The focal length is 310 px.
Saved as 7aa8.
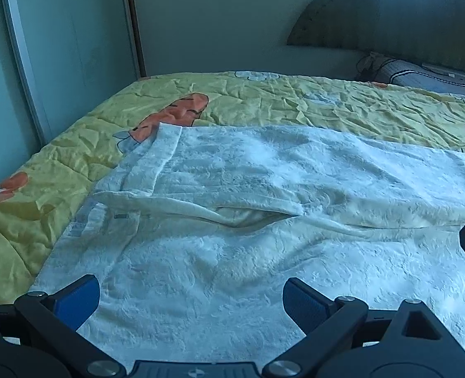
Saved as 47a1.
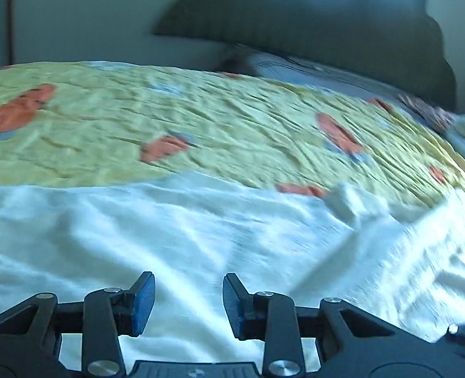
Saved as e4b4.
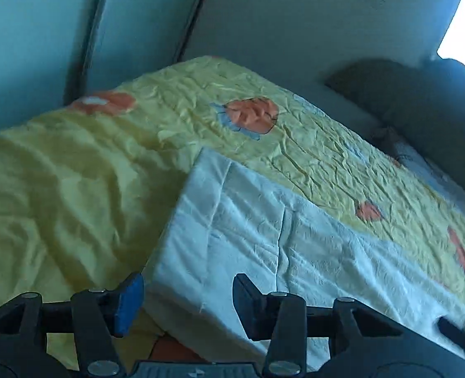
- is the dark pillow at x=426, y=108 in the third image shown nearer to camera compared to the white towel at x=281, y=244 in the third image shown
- no
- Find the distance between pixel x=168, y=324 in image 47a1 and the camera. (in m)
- Its depth is about 0.192 m.
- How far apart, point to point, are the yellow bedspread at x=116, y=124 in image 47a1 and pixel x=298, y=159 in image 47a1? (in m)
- Looks like 0.279 m.
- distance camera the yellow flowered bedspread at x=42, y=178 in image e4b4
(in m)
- The yellow flowered bedspread at x=42, y=178 in image e4b4 sits about 0.219 m away.
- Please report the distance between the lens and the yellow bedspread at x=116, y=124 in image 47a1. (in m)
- Approximately 0.434 m.
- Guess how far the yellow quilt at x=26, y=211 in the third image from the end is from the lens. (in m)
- Maybe 0.279 m.
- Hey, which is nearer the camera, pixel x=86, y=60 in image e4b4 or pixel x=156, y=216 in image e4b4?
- It looks like pixel x=156, y=216 in image e4b4 is nearer.
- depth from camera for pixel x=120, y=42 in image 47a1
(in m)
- Somewhere near 1.298 m.
